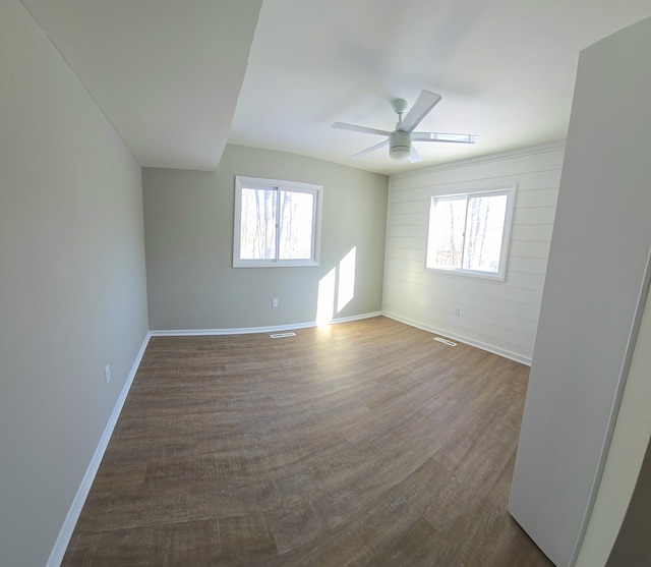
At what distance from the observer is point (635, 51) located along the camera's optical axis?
103cm

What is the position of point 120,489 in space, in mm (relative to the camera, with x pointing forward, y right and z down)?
(1573, -1144, 1147)

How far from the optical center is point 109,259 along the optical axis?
7.07 feet

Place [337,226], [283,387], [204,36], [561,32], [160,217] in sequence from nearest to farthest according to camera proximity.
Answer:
[204,36]
[561,32]
[283,387]
[160,217]
[337,226]

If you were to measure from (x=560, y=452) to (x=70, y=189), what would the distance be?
8.84 ft

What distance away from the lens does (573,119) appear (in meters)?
1.25

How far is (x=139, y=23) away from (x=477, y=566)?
2.75 meters

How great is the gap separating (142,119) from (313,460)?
9.06ft

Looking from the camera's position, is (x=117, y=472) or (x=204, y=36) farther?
(x=117, y=472)

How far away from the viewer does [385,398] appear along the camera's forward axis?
2.64 meters

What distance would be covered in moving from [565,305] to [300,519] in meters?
1.65

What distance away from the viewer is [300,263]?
455cm

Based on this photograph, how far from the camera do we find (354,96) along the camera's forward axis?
94.7 inches

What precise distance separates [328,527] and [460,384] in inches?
83.7

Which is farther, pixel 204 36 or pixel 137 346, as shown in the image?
pixel 137 346

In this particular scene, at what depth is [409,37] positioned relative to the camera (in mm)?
1702

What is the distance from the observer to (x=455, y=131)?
3090mm

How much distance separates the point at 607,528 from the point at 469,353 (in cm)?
333

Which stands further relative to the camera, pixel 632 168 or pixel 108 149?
pixel 108 149

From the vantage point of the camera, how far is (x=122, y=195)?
2.62 metres

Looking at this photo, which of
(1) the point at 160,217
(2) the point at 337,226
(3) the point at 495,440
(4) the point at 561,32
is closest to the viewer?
(4) the point at 561,32

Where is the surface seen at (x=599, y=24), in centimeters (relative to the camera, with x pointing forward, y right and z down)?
(154, 149, -141)

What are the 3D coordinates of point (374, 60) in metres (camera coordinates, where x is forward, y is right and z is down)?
(1.93, 0.34, -1.52)
